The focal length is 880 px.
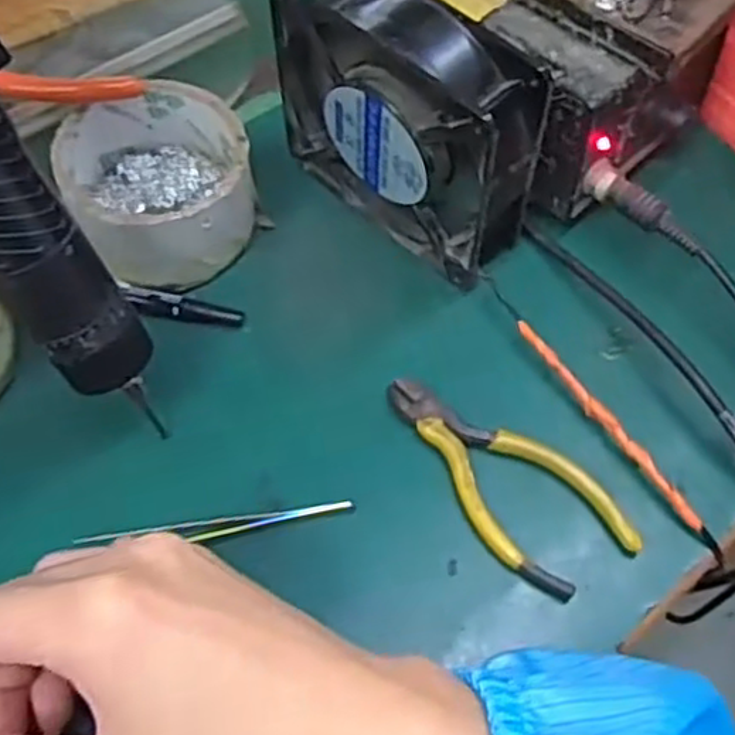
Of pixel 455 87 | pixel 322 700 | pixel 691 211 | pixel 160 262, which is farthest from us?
pixel 691 211

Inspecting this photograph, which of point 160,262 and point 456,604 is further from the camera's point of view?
point 160,262

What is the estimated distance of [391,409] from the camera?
388mm

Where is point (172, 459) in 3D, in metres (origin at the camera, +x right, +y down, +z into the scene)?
(-0.079, 0.036, 0.381)

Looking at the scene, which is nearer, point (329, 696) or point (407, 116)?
point (329, 696)

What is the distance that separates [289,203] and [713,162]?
8.85 inches

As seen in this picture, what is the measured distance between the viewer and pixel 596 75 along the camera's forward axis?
35.6cm

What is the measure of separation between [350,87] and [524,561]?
0.206 metres

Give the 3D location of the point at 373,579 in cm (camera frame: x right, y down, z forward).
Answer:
(0.4, 8.0, 35.5)

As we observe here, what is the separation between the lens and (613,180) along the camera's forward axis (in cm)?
39.7

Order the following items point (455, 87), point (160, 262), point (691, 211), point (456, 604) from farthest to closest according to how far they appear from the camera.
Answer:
point (691, 211) → point (160, 262) → point (456, 604) → point (455, 87)

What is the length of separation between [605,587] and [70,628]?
0.201 m

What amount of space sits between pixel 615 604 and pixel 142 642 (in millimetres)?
185

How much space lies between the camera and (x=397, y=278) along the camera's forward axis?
41.8 cm

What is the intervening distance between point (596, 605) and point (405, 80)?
0.223 m

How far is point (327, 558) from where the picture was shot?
1.163 feet

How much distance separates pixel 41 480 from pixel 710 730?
27.4 cm

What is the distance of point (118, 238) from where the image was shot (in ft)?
1.246

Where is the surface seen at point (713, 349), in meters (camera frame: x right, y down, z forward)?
(0.161, -0.009, 0.396)

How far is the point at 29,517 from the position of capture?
376 mm

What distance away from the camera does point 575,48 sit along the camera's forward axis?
363 millimetres

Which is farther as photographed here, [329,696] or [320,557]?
[320,557]

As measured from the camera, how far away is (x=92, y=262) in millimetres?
322
